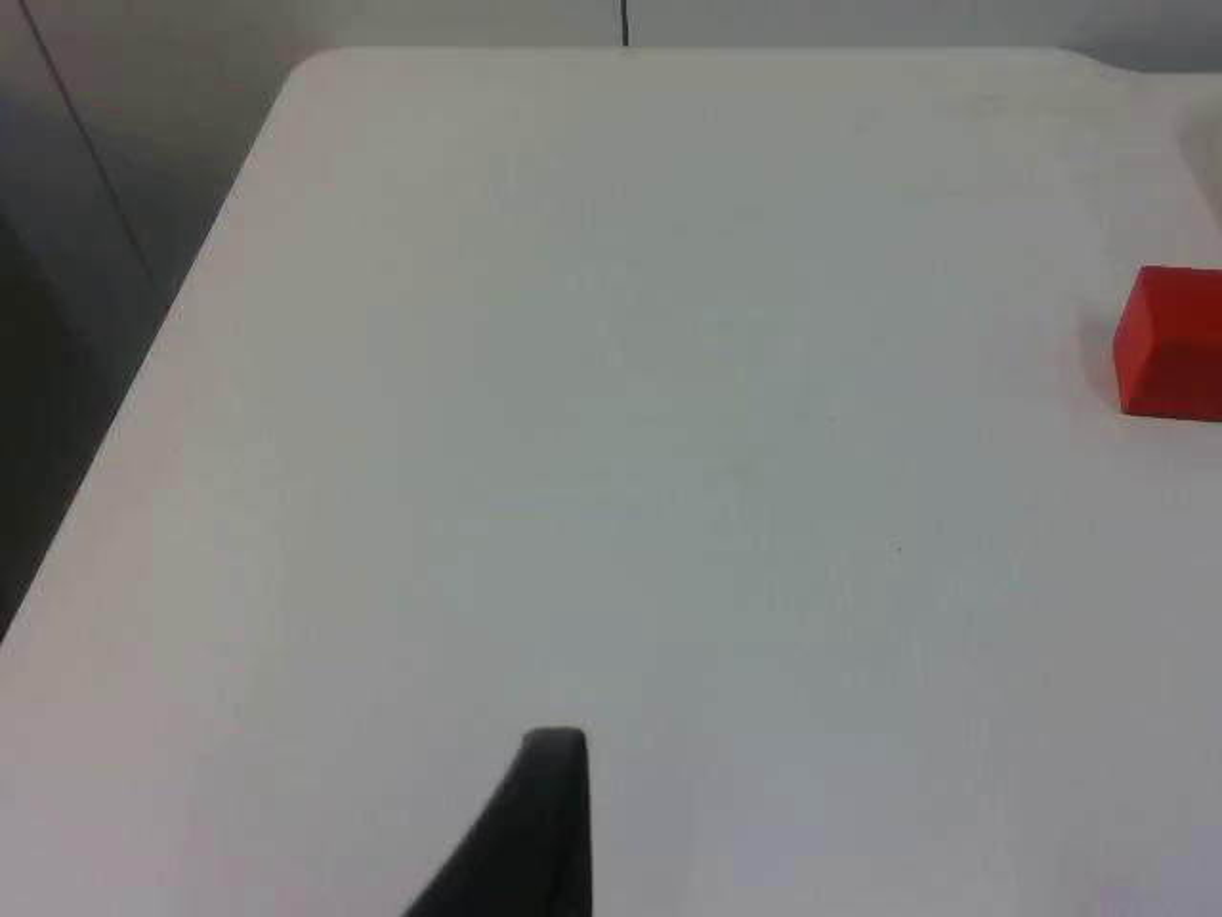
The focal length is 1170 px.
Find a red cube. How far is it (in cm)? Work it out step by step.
Pixel: (1167, 344)
Edges: (1167, 268), (1167, 417)
Size in pixels = 417 - 268 = 149 px
Physical size: about 6.6 cm
Depth = focal length * physical size / size in pixels = 1170 * 6.6 / 149 = 51.8 cm
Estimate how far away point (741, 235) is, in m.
0.64
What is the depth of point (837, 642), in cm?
46.6
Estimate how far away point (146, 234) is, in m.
0.93
